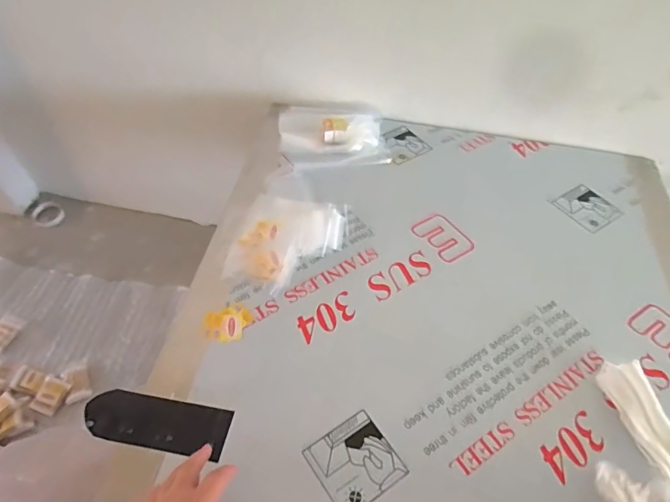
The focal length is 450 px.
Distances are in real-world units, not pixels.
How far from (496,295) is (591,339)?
140 mm

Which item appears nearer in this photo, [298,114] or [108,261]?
[298,114]

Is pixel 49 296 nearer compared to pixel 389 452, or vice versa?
pixel 389 452

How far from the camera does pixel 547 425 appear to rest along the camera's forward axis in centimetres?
56.2

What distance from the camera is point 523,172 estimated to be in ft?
2.790

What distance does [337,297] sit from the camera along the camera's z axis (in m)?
0.664

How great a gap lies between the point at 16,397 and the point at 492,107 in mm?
1175

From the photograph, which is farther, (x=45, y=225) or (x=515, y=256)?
(x=45, y=225)

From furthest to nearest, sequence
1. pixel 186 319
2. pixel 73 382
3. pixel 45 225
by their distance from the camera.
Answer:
1. pixel 45 225
2. pixel 73 382
3. pixel 186 319

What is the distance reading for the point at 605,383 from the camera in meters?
0.592

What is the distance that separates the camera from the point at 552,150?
0.881 meters

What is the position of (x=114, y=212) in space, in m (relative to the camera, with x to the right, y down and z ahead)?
(-0.636, -0.112, 1.285)

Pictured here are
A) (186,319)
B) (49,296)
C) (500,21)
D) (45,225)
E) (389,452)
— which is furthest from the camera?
(45,225)

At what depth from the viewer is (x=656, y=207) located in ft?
2.623

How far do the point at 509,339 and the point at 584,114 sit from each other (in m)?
0.500

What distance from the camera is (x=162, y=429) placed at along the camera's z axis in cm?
54.3

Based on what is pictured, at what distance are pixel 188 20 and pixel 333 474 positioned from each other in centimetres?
114.0

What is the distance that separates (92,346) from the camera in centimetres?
106.8

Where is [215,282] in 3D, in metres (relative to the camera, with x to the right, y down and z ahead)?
(-0.178, 0.046, 0.661)

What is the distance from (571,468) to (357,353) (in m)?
0.288

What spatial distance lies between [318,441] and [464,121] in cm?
68.7

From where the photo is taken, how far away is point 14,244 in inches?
46.91

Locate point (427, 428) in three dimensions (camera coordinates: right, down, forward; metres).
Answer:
(0.115, 0.221, 0.553)
